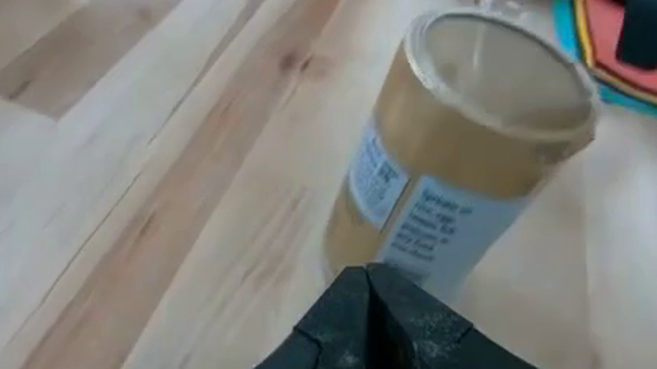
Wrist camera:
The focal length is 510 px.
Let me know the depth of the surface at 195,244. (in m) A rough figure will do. Roughly 0.21 metres
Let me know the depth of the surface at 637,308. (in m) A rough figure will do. Roughly 0.25 metres
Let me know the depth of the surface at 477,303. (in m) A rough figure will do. Roughly 0.23 metres
